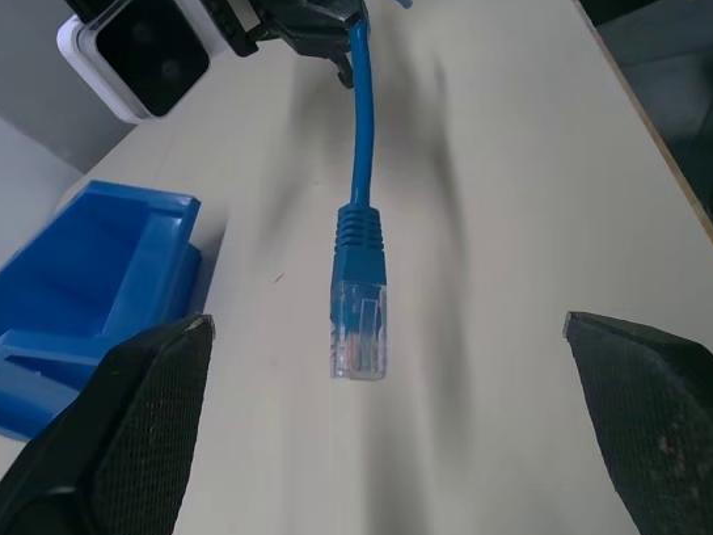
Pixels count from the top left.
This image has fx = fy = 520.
Query: Which sits further from the lens, pixel [190, 26] or pixel [637, 177]? Tell me briefly.
Result: For pixel [637, 177] versus pixel [190, 26], the deeper object is pixel [190, 26].
Query: How far away from the viewer does pixel [198, 342] sit? Answer in a sentence.
Result: The estimated depth of pixel [198, 342] from the camera is 3.6 inches.
Query: What distance separates pixel [460, 201] from the camera? Tell me briefly.
Result: Pixel [460, 201] is at a depth of 7.9 inches.
Query: In three-dimensional space, how far apart are pixel [460, 201] and pixel [190, 26]? Answer in a sentence.
Result: A straight line from pixel [460, 201] to pixel [190, 26] would be 5.0 inches long.
Query: So how far away from us is pixel [304, 241] in this picture? Answer in a sentence.
Result: The distance from the camera to pixel [304, 241] comes out to 10.3 inches.
Query: i need the depth for pixel [76, 28]
Tell me briefly.
Result: The distance between the lens and pixel [76, 28] is 7.3 inches.
Query: Estimate depth: pixel [557, 64]. Tell me briefly.
Result: The photo places pixel [557, 64] at a depth of 8.2 inches.
Query: What is the Euclidean distance between pixel [304, 241] and pixel [198, 342]? Answer in a sentence.
Result: The actual distance between pixel [304, 241] and pixel [198, 342] is close to 6.8 inches.
